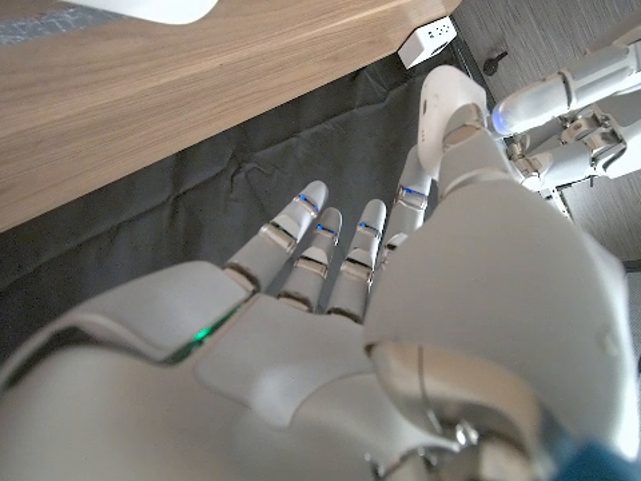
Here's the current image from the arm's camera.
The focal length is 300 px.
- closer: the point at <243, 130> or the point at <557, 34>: point at <243, 130>
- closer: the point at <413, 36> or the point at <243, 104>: point at <243, 104>
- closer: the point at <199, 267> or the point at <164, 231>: point at <199, 267>
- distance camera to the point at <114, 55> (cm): 28.4
